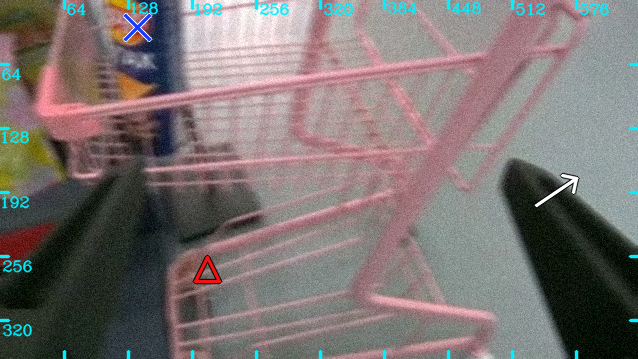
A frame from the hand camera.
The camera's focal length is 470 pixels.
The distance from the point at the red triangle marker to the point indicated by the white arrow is 110.2 centimetres.
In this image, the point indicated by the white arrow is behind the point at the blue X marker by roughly 103.9 centimetres.
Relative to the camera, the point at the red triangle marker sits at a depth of 101.4 centimetres.
